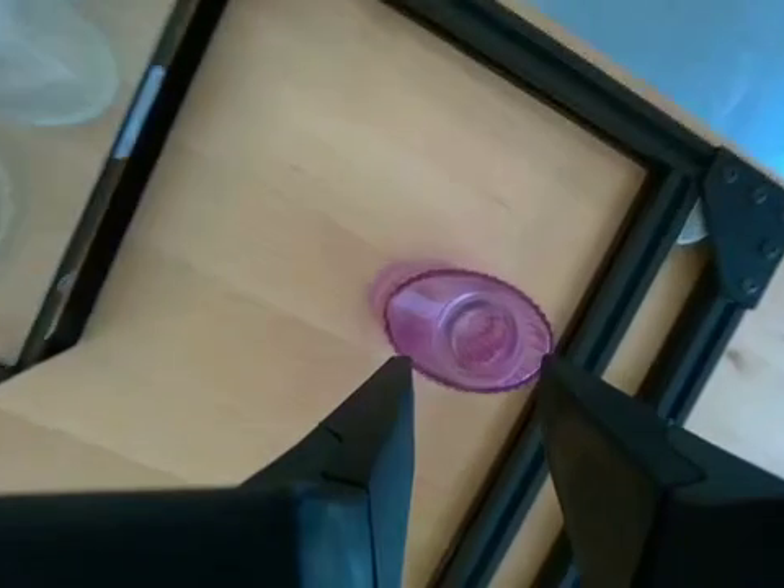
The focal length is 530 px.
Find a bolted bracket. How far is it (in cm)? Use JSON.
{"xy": [755, 213], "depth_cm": 26.0}
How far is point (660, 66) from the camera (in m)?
0.266
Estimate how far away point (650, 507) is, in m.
0.065
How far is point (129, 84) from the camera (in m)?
0.195
